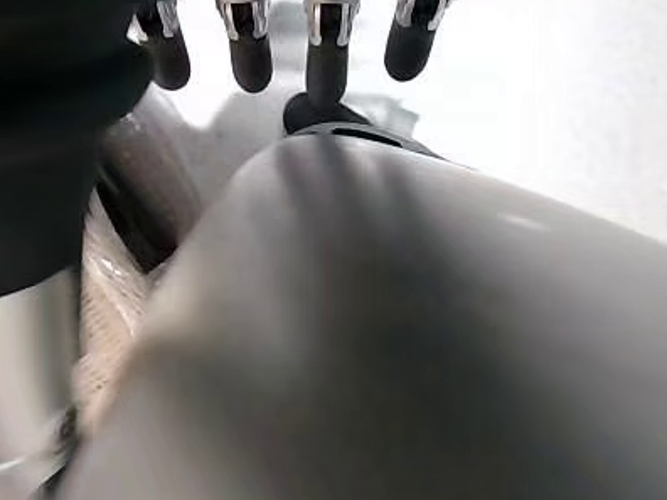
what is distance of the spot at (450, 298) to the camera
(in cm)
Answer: 13.4 cm.
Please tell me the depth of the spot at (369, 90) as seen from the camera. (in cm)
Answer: 62.6 cm.
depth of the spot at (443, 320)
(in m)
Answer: 0.126 m.
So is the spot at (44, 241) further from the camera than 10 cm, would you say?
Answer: No.
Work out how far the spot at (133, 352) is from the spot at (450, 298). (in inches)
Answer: 3.0 in.
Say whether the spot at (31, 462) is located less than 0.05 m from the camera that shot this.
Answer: No.
